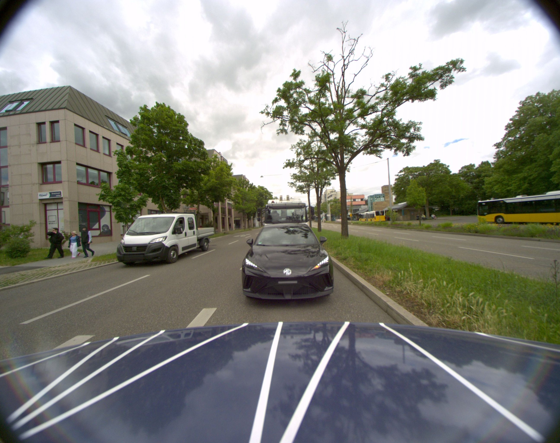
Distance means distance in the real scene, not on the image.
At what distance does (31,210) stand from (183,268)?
1865cm

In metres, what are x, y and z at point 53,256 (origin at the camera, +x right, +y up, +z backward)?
(-12.66, -1.81, -10.94)

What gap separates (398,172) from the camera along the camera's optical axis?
46038mm

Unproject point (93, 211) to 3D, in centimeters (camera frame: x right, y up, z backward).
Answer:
(-1703, 106, -1780)

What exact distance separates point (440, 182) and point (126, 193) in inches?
2187

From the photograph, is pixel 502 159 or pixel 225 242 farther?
pixel 502 159

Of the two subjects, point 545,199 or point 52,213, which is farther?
point 545,199

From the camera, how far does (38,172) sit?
52.3ft

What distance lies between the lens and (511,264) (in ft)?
21.2

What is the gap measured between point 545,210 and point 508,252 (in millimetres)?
17651

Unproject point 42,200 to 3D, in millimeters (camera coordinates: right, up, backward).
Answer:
(-19452, 1853, -16052)

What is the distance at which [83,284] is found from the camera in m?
6.05

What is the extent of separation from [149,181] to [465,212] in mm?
78600

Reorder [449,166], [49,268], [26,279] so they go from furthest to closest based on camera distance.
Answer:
1. [449,166]
2. [49,268]
3. [26,279]

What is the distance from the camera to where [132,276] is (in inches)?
266

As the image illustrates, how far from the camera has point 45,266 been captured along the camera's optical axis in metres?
9.88

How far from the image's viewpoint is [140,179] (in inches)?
605

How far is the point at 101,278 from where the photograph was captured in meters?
6.61

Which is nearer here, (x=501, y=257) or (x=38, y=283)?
(x=38, y=283)

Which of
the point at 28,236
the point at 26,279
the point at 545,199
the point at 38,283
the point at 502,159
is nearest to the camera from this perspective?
the point at 38,283

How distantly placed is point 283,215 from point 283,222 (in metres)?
1.38

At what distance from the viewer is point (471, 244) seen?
37.8 ft

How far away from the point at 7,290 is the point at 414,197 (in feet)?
98.3
